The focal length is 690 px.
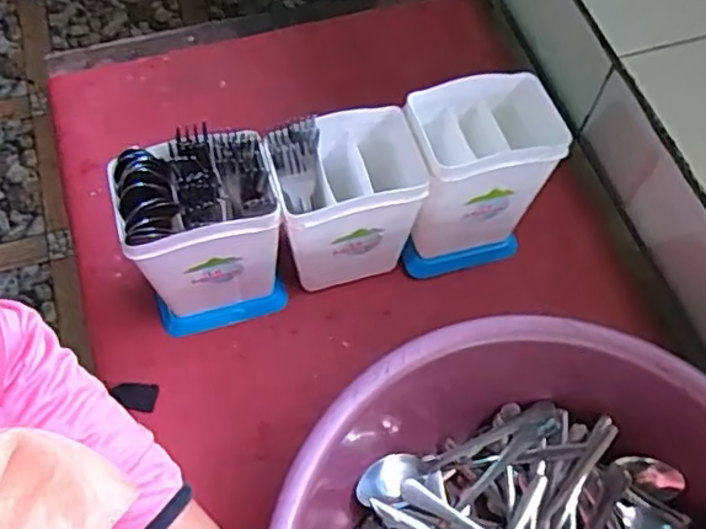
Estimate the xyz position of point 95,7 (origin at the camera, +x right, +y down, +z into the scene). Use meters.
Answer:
(-0.648, -0.644, 1.726)

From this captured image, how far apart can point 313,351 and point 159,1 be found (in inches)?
56.27

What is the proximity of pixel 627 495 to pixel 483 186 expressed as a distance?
0.921 feet

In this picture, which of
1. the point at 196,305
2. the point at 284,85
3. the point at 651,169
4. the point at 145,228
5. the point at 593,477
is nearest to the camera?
the point at 145,228

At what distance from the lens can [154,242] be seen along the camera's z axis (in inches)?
19.95

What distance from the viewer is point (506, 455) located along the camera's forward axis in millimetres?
579

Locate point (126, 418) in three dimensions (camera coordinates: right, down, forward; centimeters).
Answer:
(-12.7, 8.6, 38.4)

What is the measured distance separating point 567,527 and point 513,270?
0.257 meters

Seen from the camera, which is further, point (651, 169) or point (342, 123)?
point (651, 169)

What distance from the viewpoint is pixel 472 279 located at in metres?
0.693

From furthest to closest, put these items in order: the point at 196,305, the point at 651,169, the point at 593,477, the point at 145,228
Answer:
the point at 651,169 > the point at 196,305 > the point at 593,477 > the point at 145,228

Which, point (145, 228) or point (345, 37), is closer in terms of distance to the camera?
point (145, 228)

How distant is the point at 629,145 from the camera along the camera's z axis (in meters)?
0.724

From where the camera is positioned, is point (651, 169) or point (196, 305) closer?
point (196, 305)

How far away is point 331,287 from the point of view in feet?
2.212

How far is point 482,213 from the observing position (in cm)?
62.2

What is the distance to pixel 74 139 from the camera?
0.743 m

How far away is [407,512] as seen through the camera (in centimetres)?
55.2

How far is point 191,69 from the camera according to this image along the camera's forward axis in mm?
787

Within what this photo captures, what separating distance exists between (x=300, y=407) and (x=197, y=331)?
0.404 ft

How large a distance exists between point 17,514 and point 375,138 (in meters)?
0.451

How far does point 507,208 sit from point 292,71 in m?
0.343

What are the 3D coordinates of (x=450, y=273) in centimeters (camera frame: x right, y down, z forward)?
(9.8, 0.9, 68.7)
